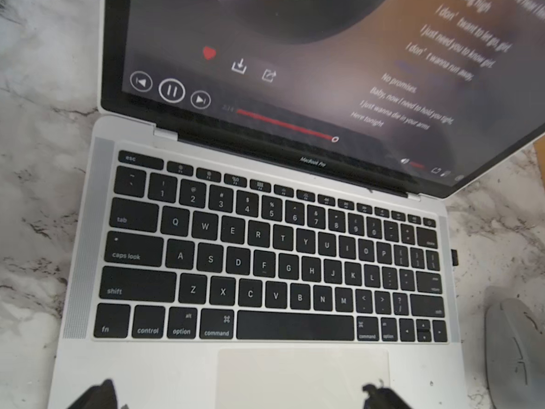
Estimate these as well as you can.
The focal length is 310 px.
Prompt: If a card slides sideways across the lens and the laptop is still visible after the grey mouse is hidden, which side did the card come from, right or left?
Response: Right.

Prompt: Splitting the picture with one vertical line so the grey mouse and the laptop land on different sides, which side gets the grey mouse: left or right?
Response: Right.

